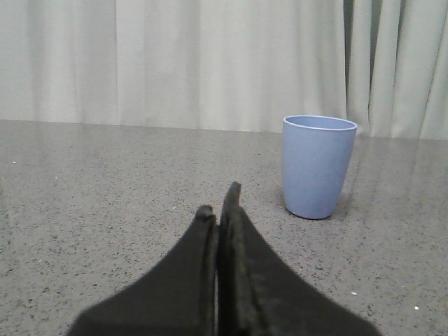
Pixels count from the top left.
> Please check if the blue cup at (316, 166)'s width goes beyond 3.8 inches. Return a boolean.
False
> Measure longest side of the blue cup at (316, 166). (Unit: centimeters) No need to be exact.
12 centimeters
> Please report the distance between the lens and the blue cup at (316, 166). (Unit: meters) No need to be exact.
0.36 meters
